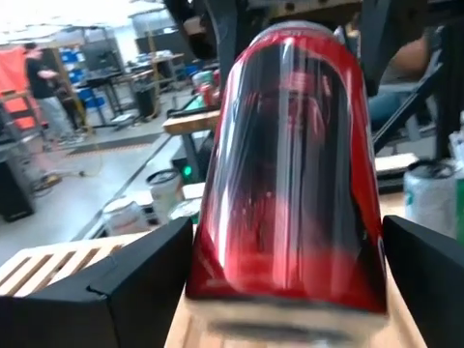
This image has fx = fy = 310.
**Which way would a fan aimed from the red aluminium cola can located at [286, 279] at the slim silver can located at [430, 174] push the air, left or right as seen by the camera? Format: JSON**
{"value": "right"}

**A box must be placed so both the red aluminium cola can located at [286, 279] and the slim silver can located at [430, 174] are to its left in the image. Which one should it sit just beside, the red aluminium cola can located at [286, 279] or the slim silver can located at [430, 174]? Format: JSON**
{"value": "the slim silver can"}

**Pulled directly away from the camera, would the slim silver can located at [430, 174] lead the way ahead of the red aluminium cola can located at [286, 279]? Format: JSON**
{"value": "yes"}

